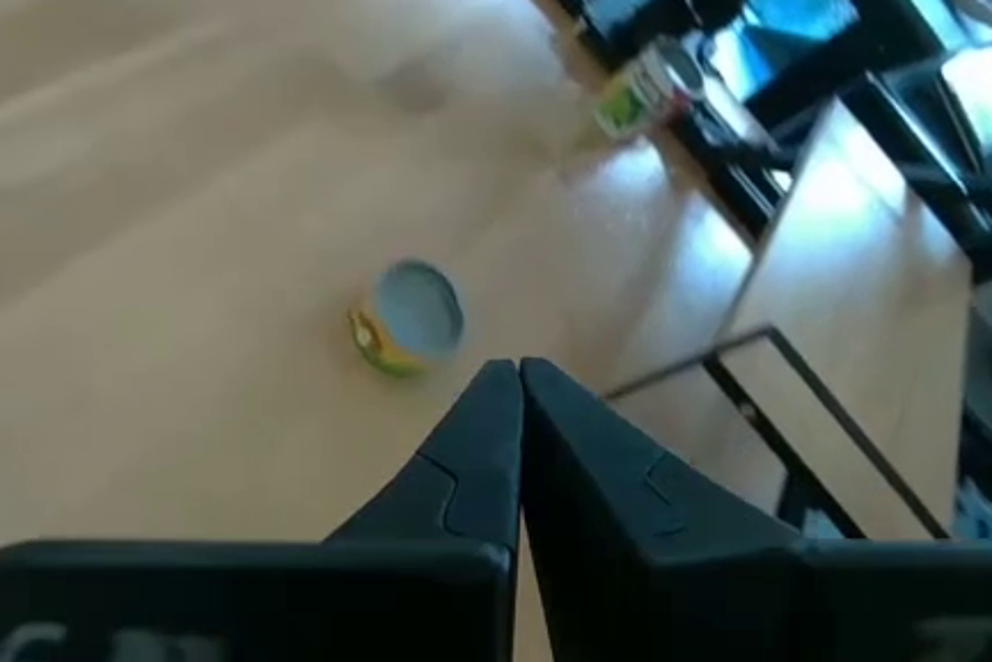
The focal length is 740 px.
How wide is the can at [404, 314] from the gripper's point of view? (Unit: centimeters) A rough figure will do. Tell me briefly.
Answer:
The true width of the can at [404, 314] is 7 centimeters.
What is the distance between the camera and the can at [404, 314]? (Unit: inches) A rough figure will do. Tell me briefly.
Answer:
The can at [404, 314] lies at roughly 17 inches from the camera.
